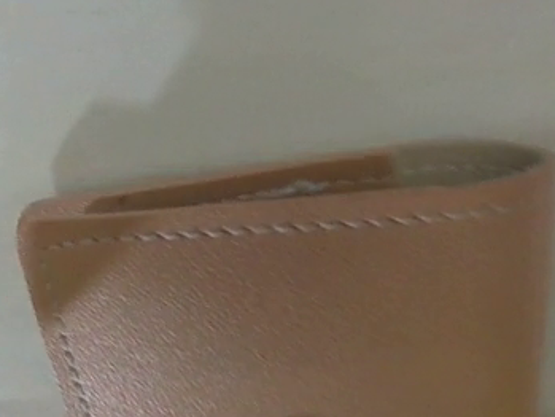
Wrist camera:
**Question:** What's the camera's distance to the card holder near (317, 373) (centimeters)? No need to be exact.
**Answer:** 8

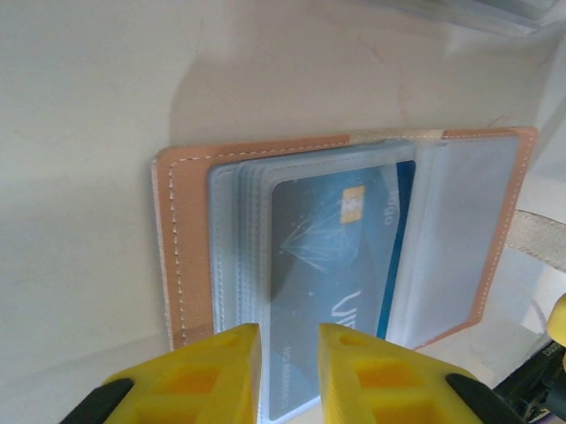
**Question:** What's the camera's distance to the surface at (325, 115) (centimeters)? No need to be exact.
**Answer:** 10

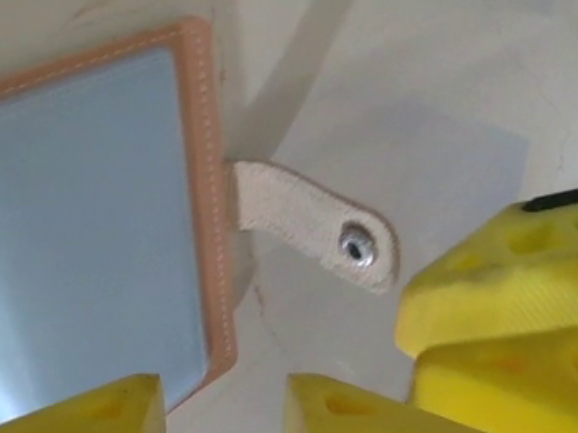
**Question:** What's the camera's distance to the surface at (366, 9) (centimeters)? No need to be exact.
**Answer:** 19

